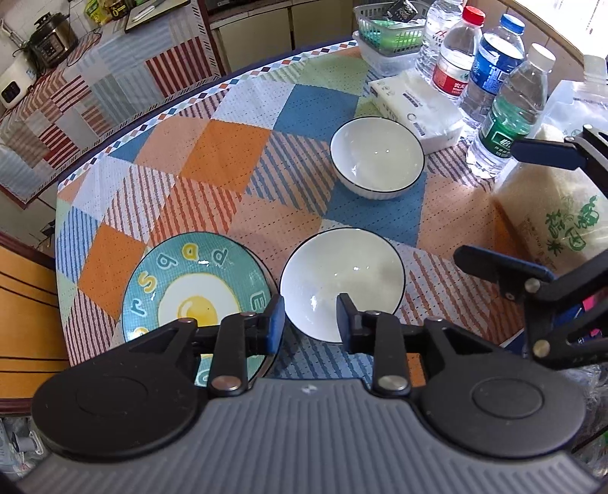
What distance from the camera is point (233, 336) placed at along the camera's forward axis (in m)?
0.084

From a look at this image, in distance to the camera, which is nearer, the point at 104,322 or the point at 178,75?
the point at 104,322

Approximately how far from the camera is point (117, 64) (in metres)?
0.803

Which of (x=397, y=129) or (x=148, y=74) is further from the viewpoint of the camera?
(x=148, y=74)

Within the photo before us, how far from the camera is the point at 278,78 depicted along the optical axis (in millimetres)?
481

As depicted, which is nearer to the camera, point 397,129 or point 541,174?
point 541,174

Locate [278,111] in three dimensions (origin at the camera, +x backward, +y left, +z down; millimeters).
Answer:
(-446, 49, -208)

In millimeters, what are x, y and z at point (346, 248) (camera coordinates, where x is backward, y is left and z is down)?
(-301, -42, 15)

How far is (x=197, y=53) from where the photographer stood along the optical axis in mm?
968

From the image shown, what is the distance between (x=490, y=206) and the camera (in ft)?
1.161

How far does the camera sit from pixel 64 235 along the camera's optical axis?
39.7 cm

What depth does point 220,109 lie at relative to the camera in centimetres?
46.1

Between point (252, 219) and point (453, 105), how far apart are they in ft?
1.109

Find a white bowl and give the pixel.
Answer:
(342, 281)

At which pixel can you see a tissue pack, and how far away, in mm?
(414,106), 361 mm

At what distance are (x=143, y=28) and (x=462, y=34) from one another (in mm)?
1096

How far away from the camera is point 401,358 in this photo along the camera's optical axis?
0.237 ft

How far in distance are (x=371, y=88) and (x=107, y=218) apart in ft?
1.601

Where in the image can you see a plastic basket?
(391,27)

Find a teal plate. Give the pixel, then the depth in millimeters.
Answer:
(189,292), 320 millimeters

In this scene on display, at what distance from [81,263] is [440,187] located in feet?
1.940
